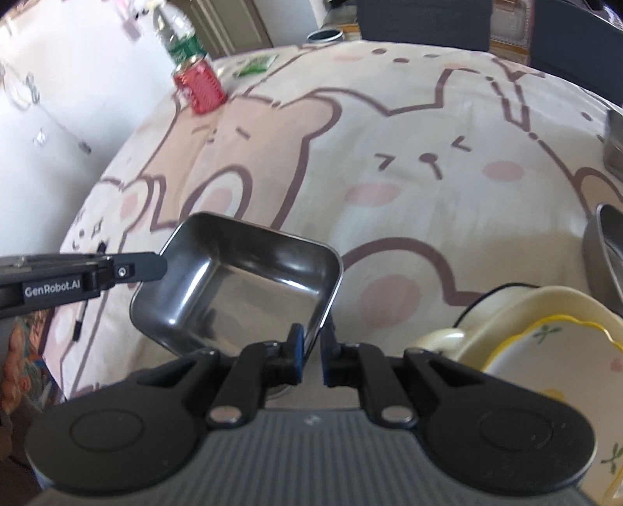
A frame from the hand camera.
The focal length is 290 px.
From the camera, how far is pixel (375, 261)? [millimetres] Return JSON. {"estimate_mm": 230}
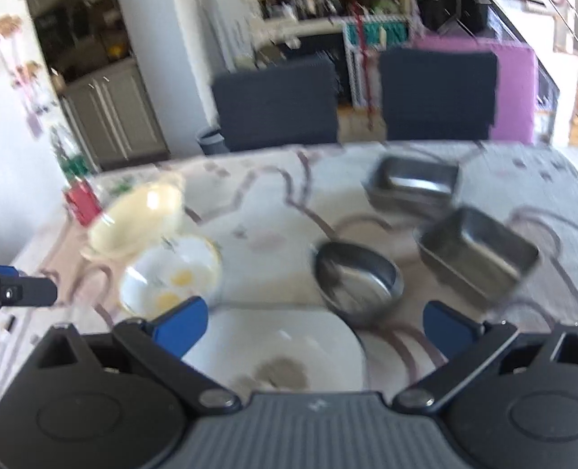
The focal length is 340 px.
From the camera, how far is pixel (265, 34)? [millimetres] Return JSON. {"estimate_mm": 1863}
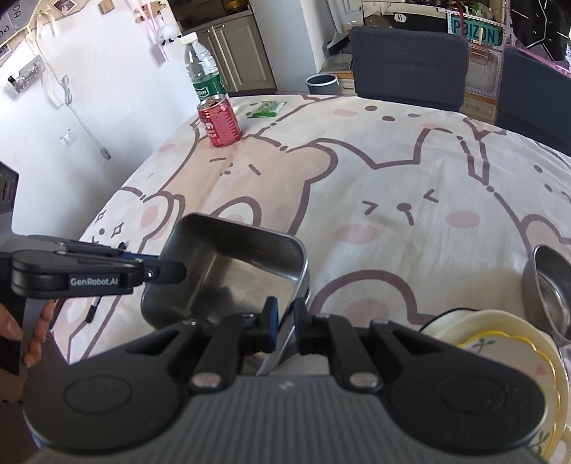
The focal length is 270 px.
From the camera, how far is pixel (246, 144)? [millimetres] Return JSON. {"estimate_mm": 464}
